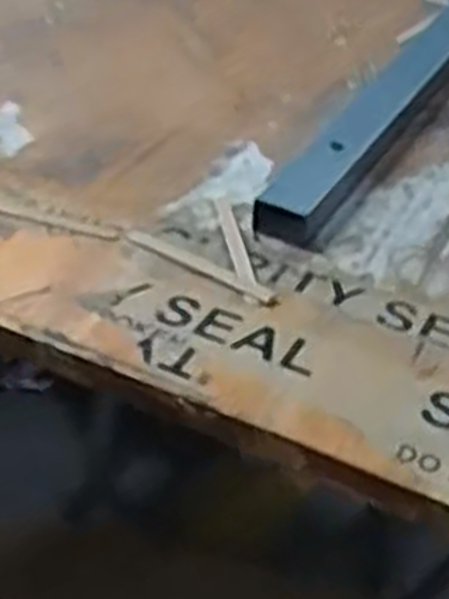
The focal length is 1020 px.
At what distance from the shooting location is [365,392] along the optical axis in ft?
1.480

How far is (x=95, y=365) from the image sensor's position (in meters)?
0.466

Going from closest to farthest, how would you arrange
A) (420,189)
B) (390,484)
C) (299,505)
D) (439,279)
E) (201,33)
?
(390,484)
(439,279)
(420,189)
(201,33)
(299,505)

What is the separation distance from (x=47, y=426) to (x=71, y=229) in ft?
3.493

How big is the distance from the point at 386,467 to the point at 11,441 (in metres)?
1.230

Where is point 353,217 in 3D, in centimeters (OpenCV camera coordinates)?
(7.2, -4.5, 56.0)

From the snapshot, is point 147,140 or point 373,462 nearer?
point 373,462

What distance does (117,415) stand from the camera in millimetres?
1420

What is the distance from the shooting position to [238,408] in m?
0.440

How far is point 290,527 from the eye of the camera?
1.299 m

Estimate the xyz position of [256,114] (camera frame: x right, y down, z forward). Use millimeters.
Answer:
(21, -119, 660)

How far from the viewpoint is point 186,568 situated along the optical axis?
0.817 meters

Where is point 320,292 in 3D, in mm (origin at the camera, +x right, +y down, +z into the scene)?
(48, -3, 508)

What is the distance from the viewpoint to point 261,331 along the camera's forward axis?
0.480 metres

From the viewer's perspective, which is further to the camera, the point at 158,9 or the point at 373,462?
the point at 158,9

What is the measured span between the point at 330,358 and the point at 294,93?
0.907ft

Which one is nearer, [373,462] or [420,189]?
[373,462]

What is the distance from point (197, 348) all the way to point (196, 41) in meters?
0.335

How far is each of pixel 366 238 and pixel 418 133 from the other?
13.5 cm

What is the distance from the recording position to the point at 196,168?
60.4cm

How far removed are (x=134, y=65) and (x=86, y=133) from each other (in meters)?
0.091

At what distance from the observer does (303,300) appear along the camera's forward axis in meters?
0.502

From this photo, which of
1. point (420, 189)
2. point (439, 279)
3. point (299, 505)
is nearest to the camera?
point (439, 279)
